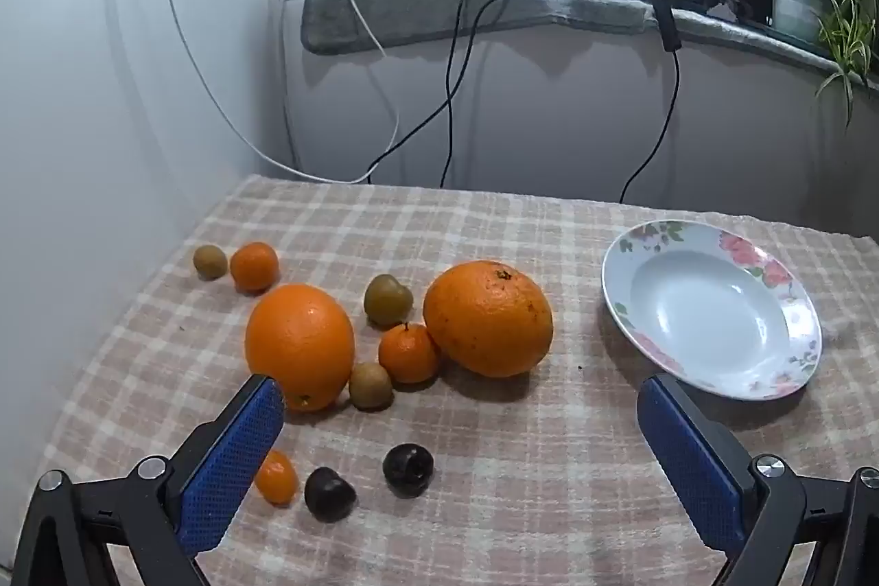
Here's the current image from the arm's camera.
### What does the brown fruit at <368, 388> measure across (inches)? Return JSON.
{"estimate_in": 0.9}

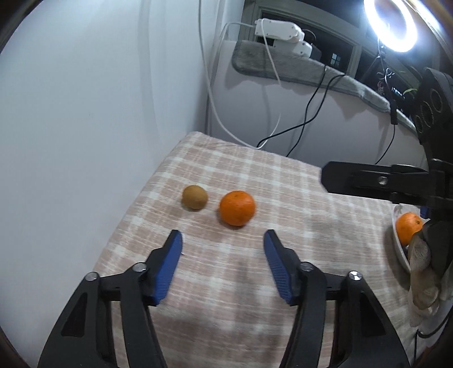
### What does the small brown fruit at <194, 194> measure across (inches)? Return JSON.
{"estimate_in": 1.1}

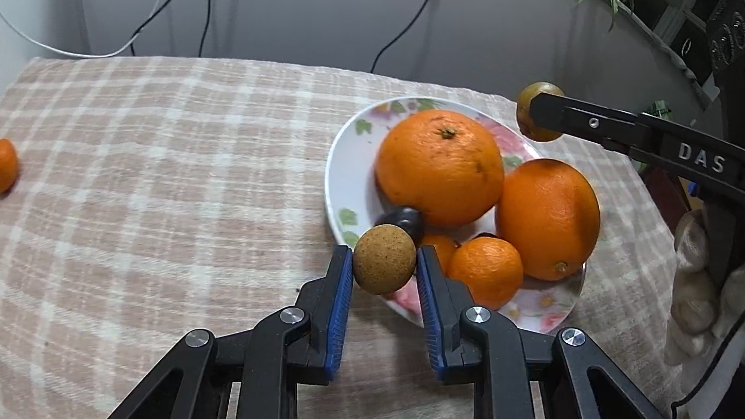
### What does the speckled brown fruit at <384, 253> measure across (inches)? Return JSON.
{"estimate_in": 0.9}

